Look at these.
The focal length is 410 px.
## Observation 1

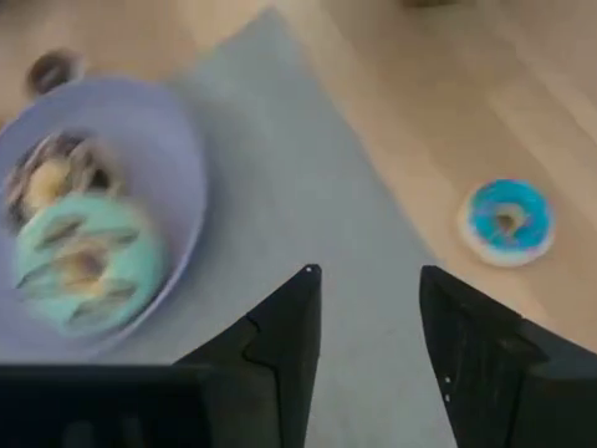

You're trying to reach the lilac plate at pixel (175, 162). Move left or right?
Left, that's it.
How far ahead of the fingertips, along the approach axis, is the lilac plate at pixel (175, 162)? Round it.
18 cm from the fingertips.
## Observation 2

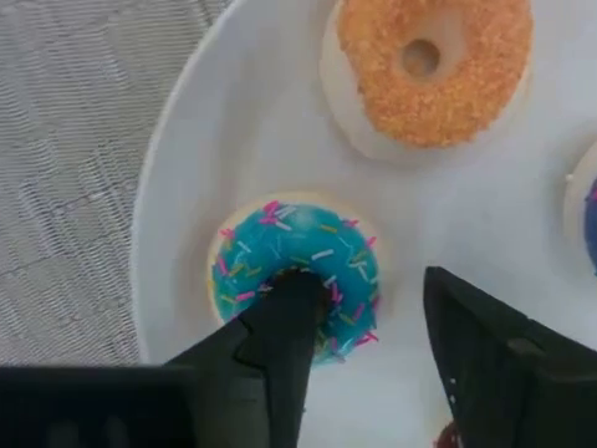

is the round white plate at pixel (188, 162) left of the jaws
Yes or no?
Yes.
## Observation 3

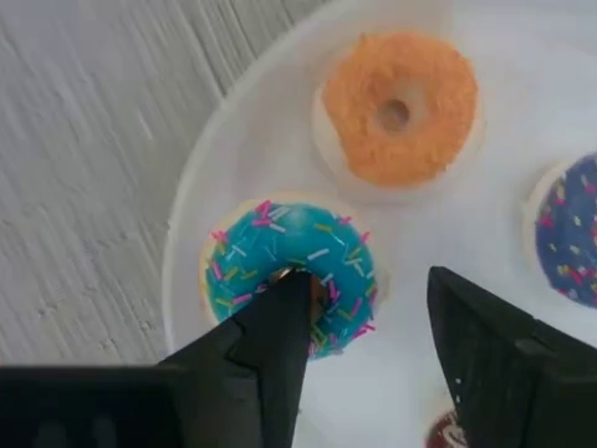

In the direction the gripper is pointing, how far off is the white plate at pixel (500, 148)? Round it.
Estimated 3 cm.
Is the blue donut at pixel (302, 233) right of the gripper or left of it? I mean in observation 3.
Left for the blue donut at pixel (302, 233).
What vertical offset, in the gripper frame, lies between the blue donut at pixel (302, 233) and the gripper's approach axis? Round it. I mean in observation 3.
Move 2 cm up.
